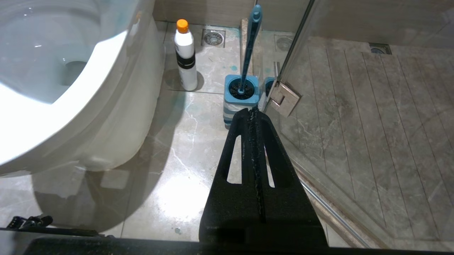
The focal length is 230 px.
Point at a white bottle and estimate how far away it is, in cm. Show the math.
Location: (186, 58)
Opposite edges: (176, 56), (195, 53)
Size in pixels = √((195 - 176)² + (56 - 53)²) = 19 px
Physical size ≈ 5.3 cm
Depth = focal length × physical size / size in pixels = 230 × 5.3 / 19 = 64.2 cm
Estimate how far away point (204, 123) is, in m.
0.733
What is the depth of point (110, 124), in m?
0.490
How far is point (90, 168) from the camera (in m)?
0.634
